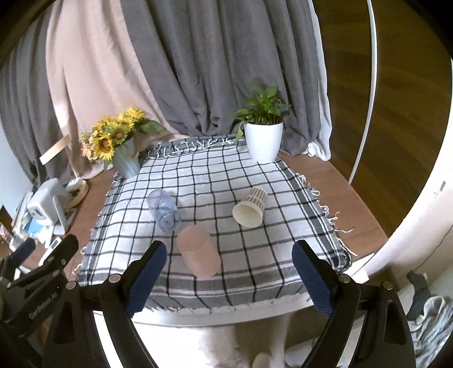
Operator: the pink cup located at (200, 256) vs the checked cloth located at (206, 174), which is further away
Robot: the checked cloth
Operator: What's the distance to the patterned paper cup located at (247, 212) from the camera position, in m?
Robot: 0.405 metres
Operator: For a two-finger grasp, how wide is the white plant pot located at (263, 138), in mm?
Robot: 121 millimetres
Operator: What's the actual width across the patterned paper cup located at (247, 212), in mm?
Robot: 62 millimetres
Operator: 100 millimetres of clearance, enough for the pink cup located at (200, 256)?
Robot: yes
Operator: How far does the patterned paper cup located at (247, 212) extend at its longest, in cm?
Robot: 10.1 centimetres
